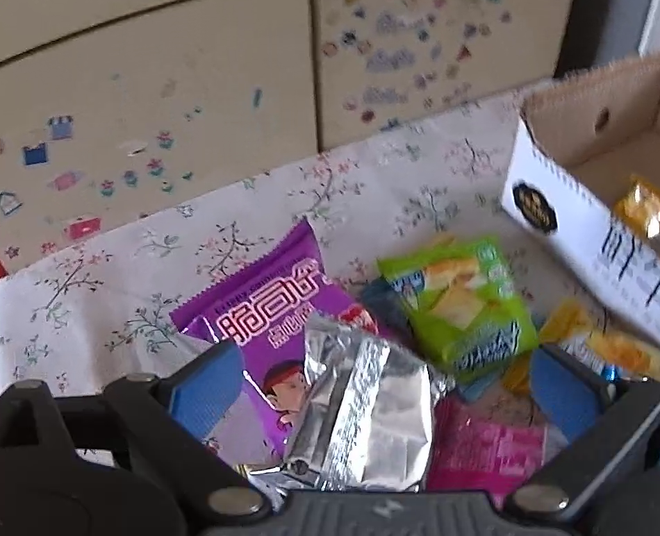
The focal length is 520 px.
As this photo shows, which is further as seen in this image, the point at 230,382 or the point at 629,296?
the point at 629,296

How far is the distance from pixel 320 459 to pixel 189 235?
0.692 feet

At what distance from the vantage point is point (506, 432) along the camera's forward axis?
21.5 cm

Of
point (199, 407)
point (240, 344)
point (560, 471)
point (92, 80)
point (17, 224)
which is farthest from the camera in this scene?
point (17, 224)

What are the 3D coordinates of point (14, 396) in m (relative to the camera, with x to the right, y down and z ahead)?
(-0.063, 0.026, 0.086)

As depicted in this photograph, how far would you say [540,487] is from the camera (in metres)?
0.06

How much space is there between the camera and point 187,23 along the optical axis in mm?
278

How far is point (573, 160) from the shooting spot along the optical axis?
342mm

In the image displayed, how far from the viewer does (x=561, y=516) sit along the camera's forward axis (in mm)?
54

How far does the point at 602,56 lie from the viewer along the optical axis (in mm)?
482

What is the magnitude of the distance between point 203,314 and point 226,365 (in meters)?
0.13

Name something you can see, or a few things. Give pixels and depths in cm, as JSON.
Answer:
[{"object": "table", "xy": [324, 191], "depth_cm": 37.6}, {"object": "cupboard", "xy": [255, 52], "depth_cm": 31.4}]

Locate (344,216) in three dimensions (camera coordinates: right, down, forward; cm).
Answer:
(1.0, -3.6, 35.6)

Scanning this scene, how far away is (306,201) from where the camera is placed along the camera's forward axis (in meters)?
0.37

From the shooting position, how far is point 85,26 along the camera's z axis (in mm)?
249

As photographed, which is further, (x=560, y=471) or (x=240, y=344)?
(x=240, y=344)

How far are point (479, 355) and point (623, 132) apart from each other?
0.25 metres

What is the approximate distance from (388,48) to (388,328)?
215mm
